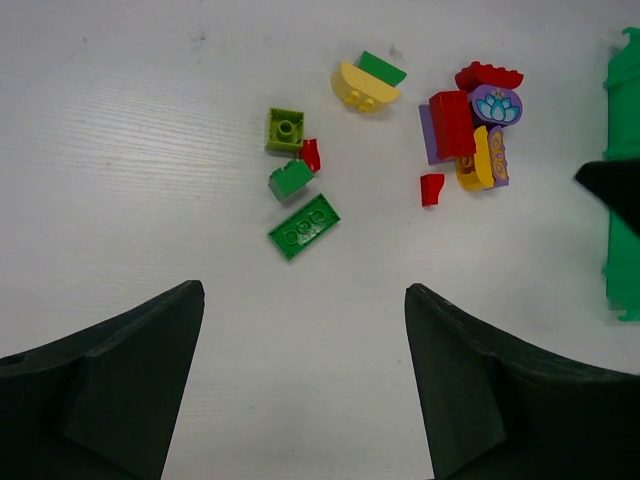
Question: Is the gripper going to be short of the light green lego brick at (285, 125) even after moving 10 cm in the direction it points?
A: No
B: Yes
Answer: B: Yes

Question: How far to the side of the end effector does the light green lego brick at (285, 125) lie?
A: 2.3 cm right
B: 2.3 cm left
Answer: B: 2.3 cm left

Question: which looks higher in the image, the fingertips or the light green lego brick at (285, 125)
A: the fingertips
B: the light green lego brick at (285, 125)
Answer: B: the light green lego brick at (285, 125)

